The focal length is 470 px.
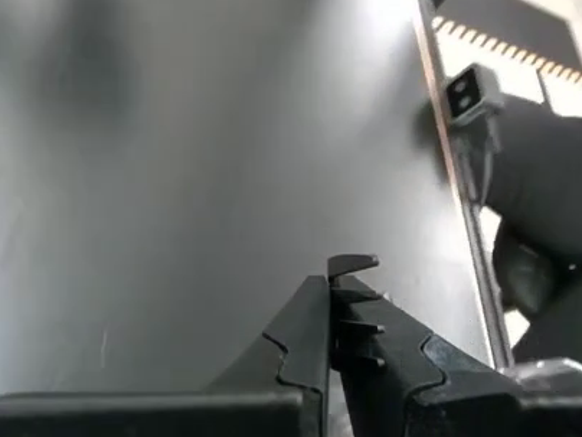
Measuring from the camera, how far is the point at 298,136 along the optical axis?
14.23 inches

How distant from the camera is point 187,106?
0.329m

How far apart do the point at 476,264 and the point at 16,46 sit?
1.220ft

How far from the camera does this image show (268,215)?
0.322 m

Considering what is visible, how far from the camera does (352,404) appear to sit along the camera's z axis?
0.292 ft

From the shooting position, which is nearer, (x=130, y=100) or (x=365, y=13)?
(x=130, y=100)

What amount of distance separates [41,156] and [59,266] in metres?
0.068

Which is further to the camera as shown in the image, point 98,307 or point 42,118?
point 42,118

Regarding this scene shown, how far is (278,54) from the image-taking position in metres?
0.388

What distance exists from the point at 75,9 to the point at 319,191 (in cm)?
21.3

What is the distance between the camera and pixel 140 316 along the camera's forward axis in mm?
261

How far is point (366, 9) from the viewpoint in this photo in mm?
463

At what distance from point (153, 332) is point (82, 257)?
5.7 centimetres

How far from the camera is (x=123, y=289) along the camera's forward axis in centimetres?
26.2

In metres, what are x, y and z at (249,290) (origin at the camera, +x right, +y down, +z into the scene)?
(-0.026, 0.045, 0.294)

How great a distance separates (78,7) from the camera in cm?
32.3

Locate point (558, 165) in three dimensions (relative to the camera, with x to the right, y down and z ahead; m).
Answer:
(0.399, -0.080, 0.694)

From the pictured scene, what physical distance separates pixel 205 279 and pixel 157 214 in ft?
0.164

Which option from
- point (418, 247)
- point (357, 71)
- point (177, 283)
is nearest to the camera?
point (177, 283)

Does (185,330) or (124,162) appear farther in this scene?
(124,162)

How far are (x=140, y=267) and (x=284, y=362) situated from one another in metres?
0.224

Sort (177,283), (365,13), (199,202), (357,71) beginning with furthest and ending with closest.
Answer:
1. (365,13)
2. (357,71)
3. (199,202)
4. (177,283)

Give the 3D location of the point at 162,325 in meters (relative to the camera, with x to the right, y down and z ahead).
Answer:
(-0.073, 0.060, 0.264)
